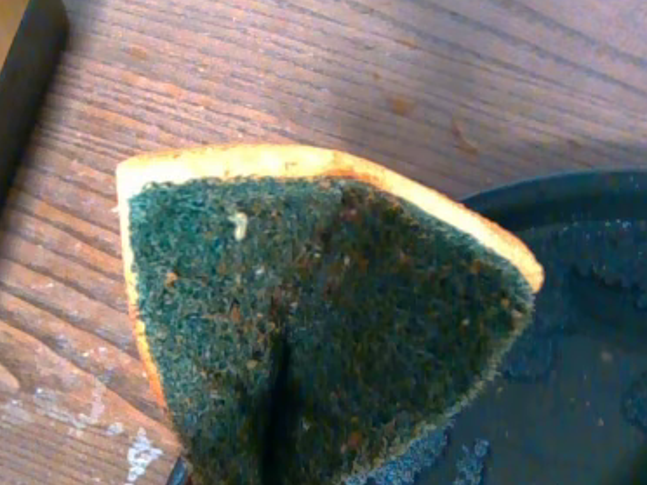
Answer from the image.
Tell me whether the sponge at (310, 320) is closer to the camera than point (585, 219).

yes

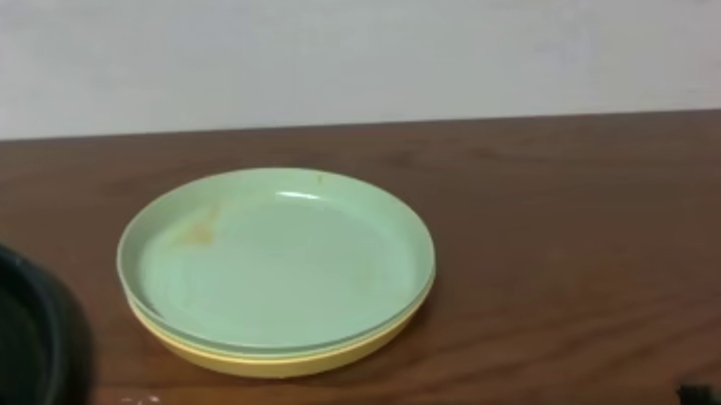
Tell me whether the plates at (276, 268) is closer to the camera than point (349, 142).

yes

